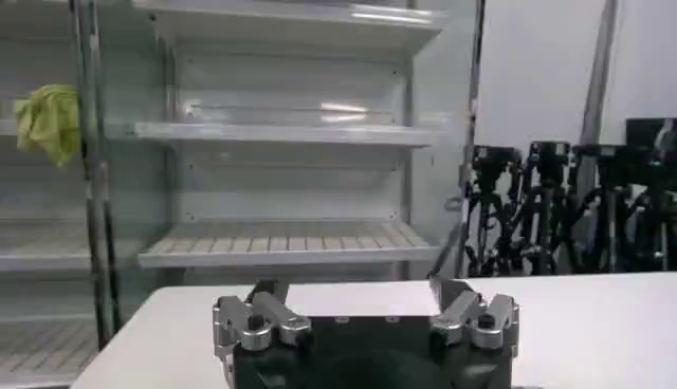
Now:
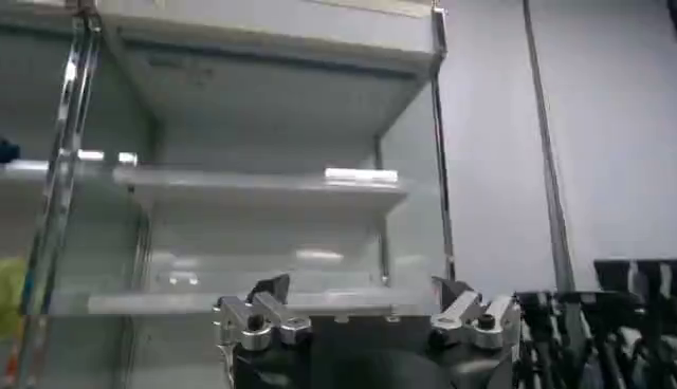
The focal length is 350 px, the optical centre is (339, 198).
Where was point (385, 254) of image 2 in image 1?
[409, 98]
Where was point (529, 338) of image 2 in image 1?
[537, 184]
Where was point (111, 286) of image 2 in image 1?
[151, 119]
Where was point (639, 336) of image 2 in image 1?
[644, 189]
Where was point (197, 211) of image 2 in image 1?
[220, 48]
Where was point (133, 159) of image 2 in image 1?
out of view
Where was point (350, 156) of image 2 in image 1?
out of view
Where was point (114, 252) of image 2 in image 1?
[147, 85]
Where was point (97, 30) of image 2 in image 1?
out of view
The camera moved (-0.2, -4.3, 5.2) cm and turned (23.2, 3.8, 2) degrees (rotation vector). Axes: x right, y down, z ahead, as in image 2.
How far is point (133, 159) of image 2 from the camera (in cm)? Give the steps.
Same point in image 1: out of view, so can't triangulate
Estimated depth ≈ 114.9 cm
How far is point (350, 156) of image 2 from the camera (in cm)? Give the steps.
Same point in image 1: out of view, so can't triangulate
Estimated depth ≈ 153.2 cm
